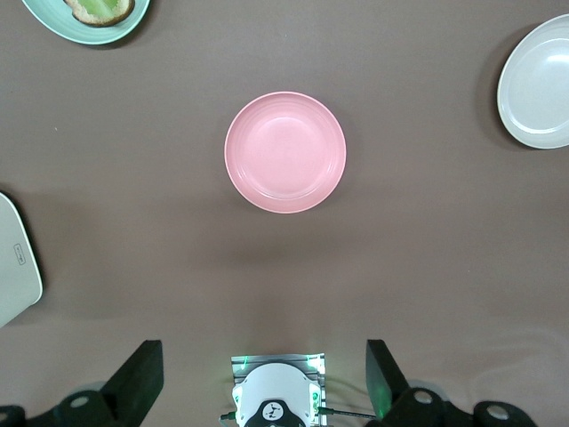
Width across the pink plate, please.
=> 0.200 m
Range to the pink plate?
=> 0.582 m
